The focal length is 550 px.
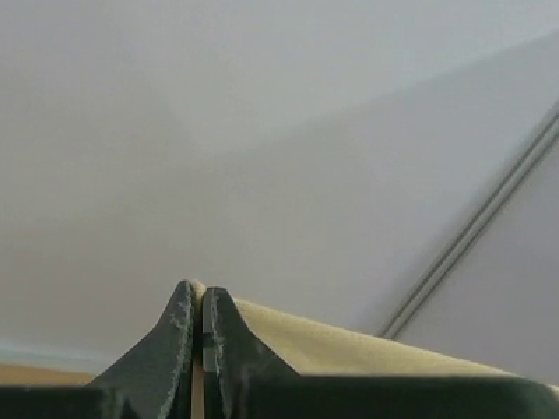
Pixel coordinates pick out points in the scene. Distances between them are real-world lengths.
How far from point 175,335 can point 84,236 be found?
702mm

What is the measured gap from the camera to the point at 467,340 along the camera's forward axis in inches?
40.90

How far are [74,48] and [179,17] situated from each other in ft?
0.42

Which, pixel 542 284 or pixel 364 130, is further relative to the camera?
pixel 542 284

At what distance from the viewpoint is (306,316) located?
1.05m

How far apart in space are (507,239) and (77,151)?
0.76 meters

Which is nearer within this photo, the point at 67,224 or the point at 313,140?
the point at 67,224

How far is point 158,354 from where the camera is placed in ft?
0.31

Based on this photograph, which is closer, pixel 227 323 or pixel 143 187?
pixel 227 323

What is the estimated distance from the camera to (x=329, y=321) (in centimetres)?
109.2

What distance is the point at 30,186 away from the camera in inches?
26.92

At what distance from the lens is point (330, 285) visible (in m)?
1.03

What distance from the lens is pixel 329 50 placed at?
2.514 ft

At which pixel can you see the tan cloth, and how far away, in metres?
(352, 345), 0.238 metres

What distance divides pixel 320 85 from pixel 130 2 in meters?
0.29

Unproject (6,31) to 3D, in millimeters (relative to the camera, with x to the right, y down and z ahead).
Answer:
(-301, -197, 579)

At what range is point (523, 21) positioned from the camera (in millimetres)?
879

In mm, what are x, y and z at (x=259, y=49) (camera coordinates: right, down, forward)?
(-28, -207, 721)
